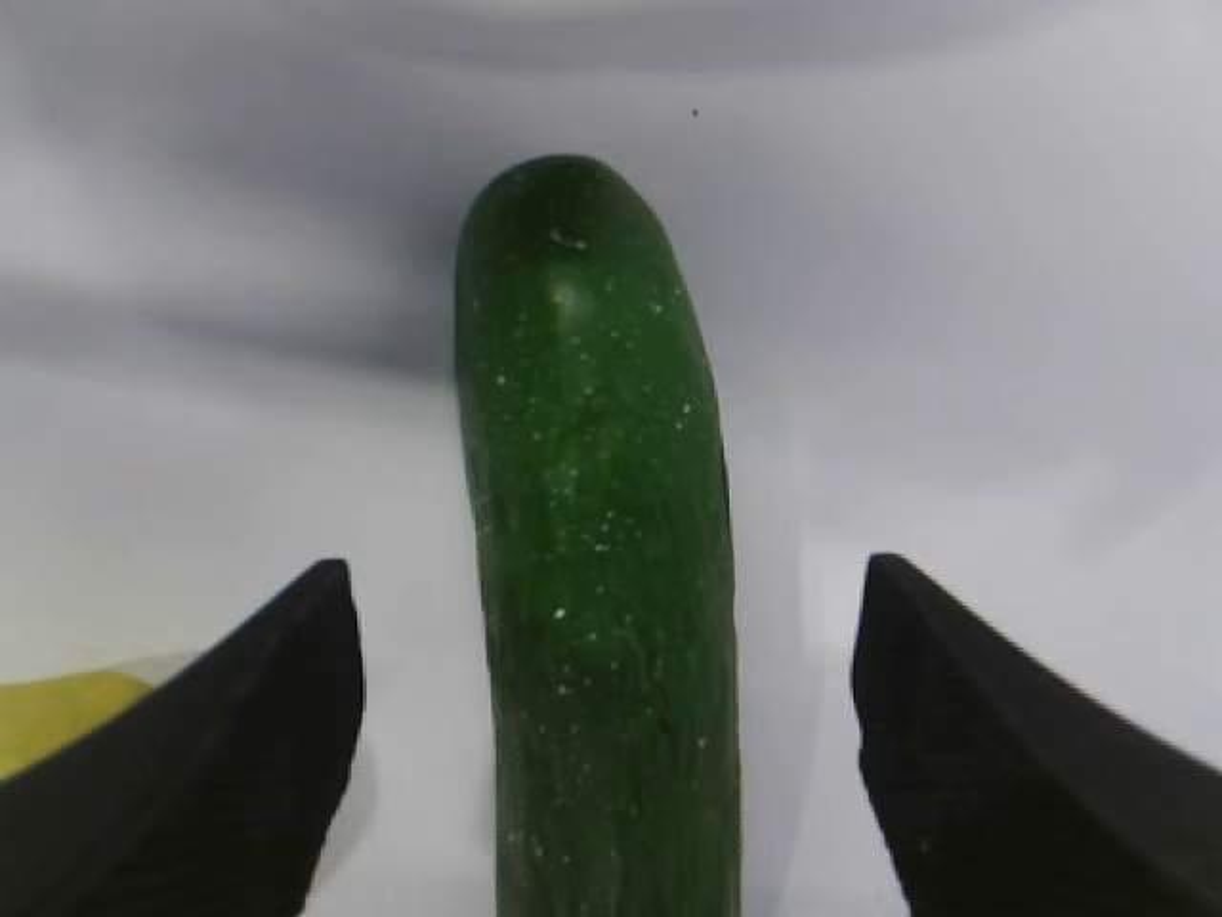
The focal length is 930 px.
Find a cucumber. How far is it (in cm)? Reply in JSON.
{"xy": [587, 400], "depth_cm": 13.5}
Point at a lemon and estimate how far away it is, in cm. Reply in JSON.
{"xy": [52, 711], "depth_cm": 12.5}
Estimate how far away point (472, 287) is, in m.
0.14
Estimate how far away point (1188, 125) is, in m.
0.23
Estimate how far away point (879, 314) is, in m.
0.20
